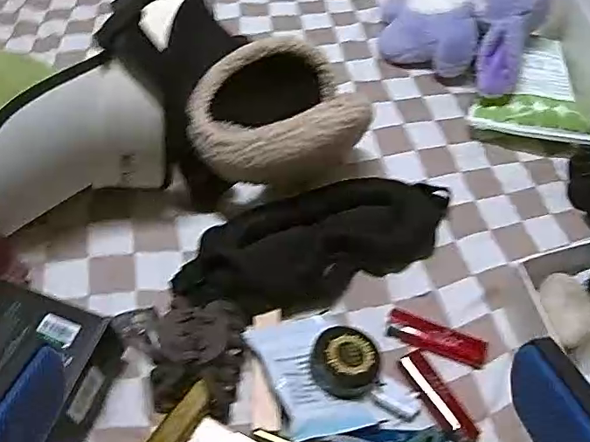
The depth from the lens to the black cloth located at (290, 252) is 40 centimetres.
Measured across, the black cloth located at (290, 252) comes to 9 centimetres.
